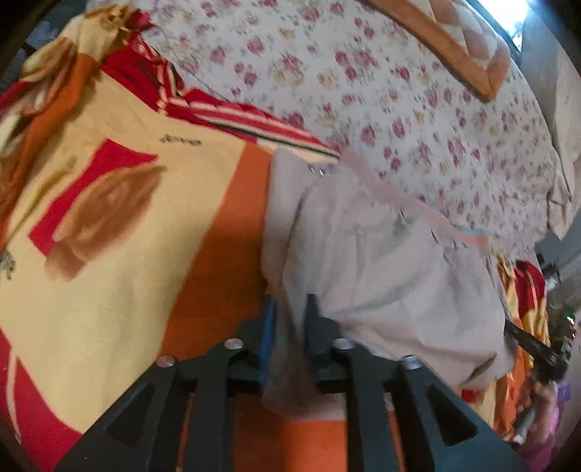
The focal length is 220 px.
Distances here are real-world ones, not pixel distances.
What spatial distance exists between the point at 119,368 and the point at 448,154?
0.517 metres

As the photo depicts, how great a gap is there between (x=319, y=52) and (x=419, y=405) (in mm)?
391

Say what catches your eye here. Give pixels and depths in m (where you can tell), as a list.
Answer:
- beige garment (382, 261): 0.169 m
- orange-striped ribbed waistband (406, 203)

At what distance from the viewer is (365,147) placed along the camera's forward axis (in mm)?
309

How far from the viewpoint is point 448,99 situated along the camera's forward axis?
0.279 m

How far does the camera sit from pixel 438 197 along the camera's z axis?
13.86 inches

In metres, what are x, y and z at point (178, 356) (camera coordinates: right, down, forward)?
(-0.065, 0.065, 0.105)

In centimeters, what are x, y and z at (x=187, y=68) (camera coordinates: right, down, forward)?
(-15.3, -25.9, 23.0)

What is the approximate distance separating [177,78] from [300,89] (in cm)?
18.2

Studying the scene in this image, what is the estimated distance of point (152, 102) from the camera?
0.220 m

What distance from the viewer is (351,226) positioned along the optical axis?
18.2 cm

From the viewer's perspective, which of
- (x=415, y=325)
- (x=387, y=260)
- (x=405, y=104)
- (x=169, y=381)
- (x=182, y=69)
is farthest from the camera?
(x=405, y=104)

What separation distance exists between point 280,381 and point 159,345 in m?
0.071

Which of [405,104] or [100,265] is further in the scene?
[405,104]

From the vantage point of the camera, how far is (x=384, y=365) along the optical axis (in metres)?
0.068

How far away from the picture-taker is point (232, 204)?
0.625 ft

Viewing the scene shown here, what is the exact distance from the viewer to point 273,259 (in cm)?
15.4
